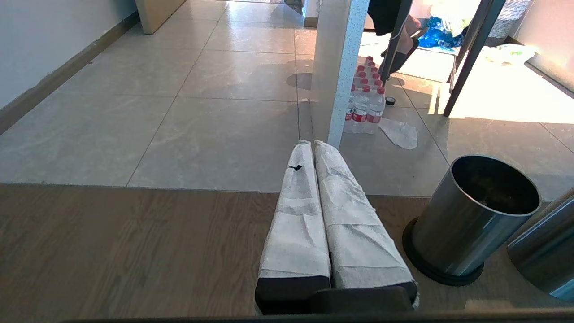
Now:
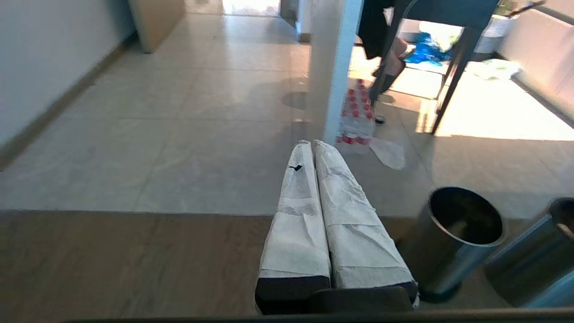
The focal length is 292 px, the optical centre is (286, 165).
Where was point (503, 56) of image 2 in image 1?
[517, 41]
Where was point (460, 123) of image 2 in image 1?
[475, 105]
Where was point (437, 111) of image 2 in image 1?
[452, 90]
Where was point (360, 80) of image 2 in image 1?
[370, 58]
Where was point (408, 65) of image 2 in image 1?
[419, 47]
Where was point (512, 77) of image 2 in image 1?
[526, 62]
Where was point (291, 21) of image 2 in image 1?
[297, 7]
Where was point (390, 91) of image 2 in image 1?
[400, 74]
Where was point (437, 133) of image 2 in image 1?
[451, 115]
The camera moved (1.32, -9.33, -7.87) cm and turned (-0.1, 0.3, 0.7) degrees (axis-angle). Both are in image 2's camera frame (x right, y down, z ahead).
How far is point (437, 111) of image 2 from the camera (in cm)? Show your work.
In image 1: (452, 90)
Lens distortion: small
With the camera's turn undone = (452, 90) rotated by (0.1, -0.3, -0.7) degrees = (449, 88)
Disparity in y = 88 - 111 = -23 px
Pixels from centre = 88 - 165 = -77 px
Depth = (focal length * move down - pixels from centre * move ahead) / disparity = (292 * (-9.33) - (-77) * (-7.87)) / (-23) = (-2724.36 - 605.99) / (-23) = -3330.35 / (-23) = 144.8 cm
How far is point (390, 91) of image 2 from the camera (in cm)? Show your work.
In image 1: (400, 74)
Lens distortion: small
With the camera's turn undone = (400, 74) rotated by (0.1, -0.3, -0.7) degrees = (397, 72)
Disparity in y = 72 - 91 = -19 px
Pixels from centre = 72 - 165 = -93 px
Depth = (focal length * move down - pixels from centre * move ahead) / disparity = (292 * (-9.33) - (-93) * (-7.87)) / (-19) = (-2724.36 - 731.91) / (-19) = -3456.27 / (-19) = 181.9 cm
